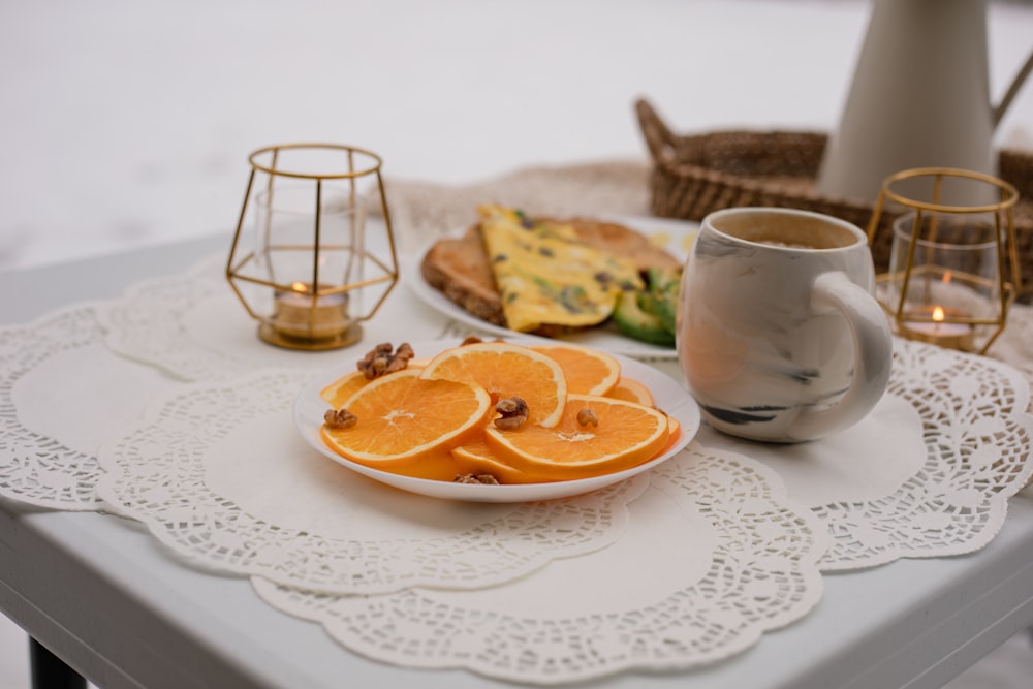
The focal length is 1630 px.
<question>Roughly how long would you say the white ceramic plate at (511, 492) is? Tell me briefly.</question>
<answer>Maybe 19.8 cm.</answer>
<question>Estimate the distance between the camera and the toasted bread slice at (478, 278). Answer in a sentence.</question>
<answer>The camera is 104.1 cm from the toasted bread slice at (478, 278).</answer>
<question>the lace placemat at (226, 331) or the white ceramic plate at (511, 492) nearer to camera
Answer in a sentence.</question>
<answer>It's the white ceramic plate.</answer>
<question>What's the 3D distance the toasted bread slice at (478, 278) to the lace placemat at (226, 331)? Tell me briefly.</question>
<answer>~16.5 cm</answer>
<question>Give me a length estimate for the toasted bread slice at (478, 278). Tell me briefly.</question>
<answer>Looks like 15.8 cm.</answer>
